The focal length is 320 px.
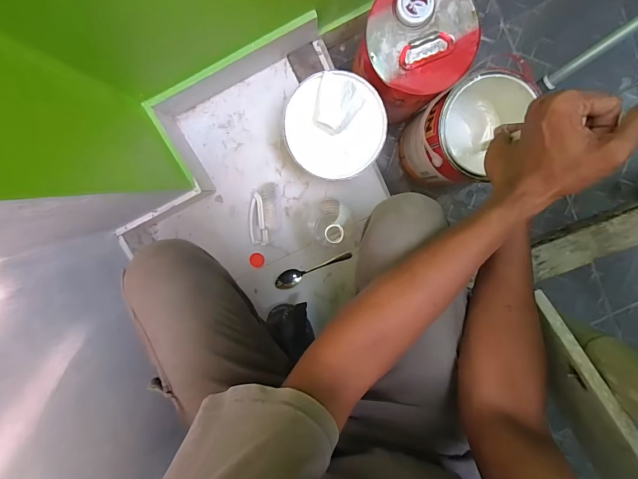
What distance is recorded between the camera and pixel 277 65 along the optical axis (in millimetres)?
630

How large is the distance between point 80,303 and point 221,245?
29.0 centimetres

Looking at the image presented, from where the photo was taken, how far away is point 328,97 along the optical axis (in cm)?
48.4

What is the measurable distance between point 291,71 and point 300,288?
444mm

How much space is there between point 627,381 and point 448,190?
0.497 metres

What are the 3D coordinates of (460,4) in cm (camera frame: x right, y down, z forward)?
(21.4, -35.5, 49.0)

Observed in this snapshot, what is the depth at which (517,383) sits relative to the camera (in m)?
0.333

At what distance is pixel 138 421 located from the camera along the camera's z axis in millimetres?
464

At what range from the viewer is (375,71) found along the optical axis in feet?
1.660

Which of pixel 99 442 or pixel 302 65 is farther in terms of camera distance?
pixel 302 65

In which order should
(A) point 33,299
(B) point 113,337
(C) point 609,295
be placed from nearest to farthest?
(A) point 33,299
(B) point 113,337
(C) point 609,295

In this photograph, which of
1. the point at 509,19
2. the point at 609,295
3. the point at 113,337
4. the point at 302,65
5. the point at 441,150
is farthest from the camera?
the point at 609,295

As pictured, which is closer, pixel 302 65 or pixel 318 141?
pixel 318 141

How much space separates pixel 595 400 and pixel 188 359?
18.06 inches

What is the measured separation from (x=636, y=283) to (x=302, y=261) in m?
0.828

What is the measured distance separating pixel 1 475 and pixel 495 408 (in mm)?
470

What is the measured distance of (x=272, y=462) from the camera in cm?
23.8

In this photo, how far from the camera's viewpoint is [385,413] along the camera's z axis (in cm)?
42.8

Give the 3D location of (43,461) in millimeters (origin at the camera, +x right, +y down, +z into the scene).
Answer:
(-280, 226, 330)

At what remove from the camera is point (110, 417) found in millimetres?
425

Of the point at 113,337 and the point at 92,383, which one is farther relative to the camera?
the point at 113,337

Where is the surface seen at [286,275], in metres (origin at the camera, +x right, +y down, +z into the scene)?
(-0.068, 0.075, 0.678)

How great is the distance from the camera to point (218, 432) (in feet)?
0.886
